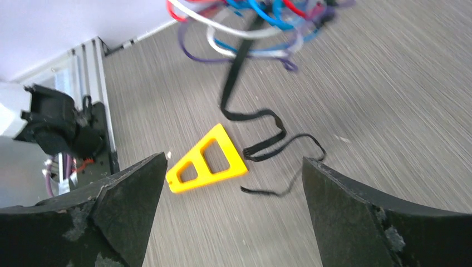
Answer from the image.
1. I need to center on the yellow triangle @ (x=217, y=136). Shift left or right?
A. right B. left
B.
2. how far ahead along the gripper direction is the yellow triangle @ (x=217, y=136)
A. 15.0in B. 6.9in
B.
